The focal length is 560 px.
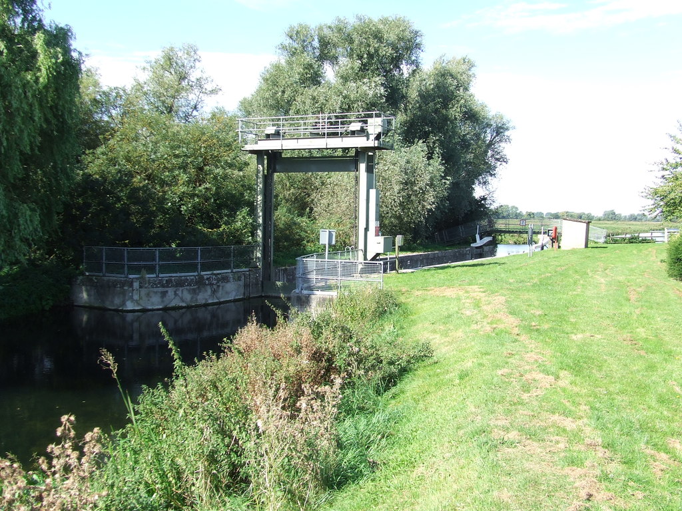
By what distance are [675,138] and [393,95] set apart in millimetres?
21227

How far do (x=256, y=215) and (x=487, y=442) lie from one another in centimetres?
2088

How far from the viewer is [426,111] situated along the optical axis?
39.4 m

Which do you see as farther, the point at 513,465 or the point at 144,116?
the point at 144,116

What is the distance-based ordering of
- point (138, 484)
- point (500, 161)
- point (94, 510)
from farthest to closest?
point (500, 161) → point (138, 484) → point (94, 510)

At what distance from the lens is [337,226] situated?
34000mm

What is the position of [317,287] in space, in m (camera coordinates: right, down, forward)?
(-0.84, 1.12, 19.89)

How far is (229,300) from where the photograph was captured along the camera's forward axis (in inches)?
1040

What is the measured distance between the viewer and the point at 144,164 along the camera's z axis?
92.3 feet

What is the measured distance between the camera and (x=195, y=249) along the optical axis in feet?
82.6

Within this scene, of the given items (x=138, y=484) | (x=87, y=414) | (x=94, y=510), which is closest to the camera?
(x=94, y=510)

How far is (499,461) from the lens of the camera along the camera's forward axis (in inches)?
243

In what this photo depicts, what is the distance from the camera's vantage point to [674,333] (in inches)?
453

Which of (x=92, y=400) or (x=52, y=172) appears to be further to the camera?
(x=52, y=172)

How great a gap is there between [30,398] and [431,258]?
85.5ft

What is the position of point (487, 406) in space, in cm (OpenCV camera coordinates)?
(204, 210, 778)

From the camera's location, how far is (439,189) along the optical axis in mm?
36594

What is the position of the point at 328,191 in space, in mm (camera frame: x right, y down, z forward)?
(-778, -4017, 35406)

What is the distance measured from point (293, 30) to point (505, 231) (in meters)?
25.8

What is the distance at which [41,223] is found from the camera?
835 inches

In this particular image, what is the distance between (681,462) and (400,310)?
33.0 ft

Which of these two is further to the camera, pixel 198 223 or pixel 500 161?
pixel 500 161

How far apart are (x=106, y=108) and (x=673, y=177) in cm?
2918
